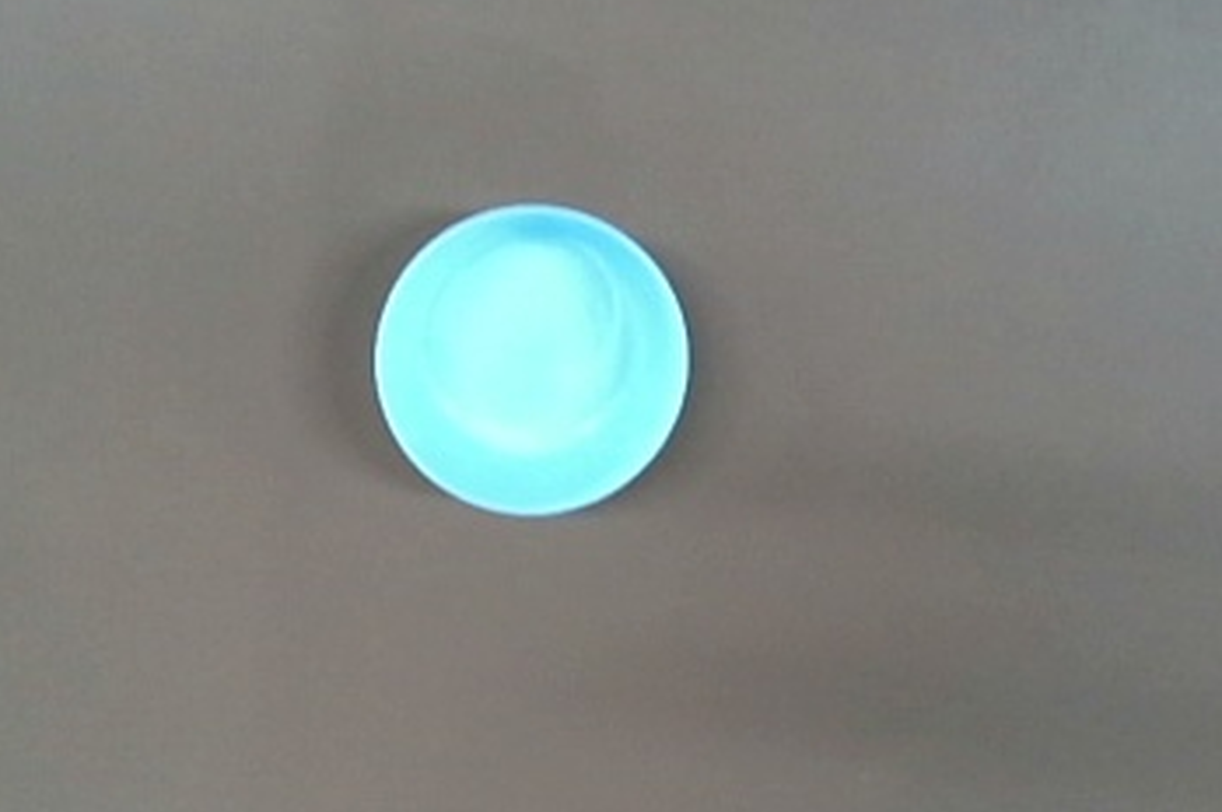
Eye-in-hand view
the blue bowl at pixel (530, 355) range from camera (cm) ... 55.8
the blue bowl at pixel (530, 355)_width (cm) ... 12.4
